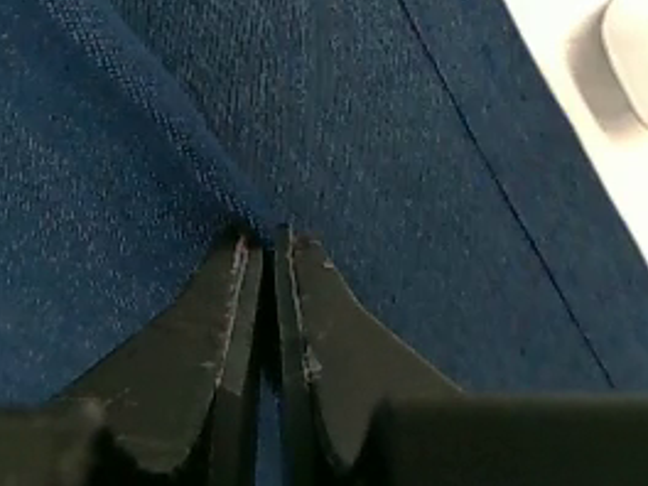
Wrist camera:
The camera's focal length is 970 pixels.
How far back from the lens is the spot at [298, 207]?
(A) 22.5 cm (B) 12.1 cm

A

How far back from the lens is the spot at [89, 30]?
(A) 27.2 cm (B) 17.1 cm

B

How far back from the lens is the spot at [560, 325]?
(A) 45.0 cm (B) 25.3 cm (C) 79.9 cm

B

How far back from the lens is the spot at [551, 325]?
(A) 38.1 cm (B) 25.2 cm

B

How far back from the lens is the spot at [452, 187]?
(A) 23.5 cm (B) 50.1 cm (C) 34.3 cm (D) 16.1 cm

A

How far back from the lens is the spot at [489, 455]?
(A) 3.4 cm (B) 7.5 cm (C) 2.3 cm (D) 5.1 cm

A

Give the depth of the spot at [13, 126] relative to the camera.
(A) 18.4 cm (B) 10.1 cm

A

